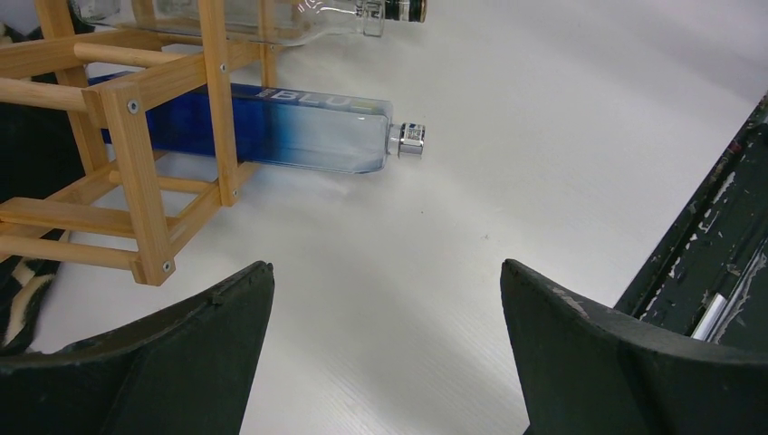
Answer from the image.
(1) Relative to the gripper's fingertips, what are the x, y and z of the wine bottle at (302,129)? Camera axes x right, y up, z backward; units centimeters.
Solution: (-7.6, 9.9, -20.2)
